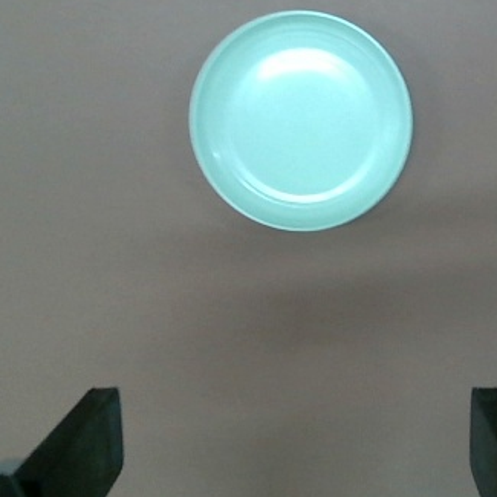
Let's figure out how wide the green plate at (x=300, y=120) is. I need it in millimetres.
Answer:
The estimated width of the green plate at (x=300, y=120) is 201 millimetres.
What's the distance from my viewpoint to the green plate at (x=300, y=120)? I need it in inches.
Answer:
Relative to the camera, the green plate at (x=300, y=120) sits at a depth of 21.6 inches.
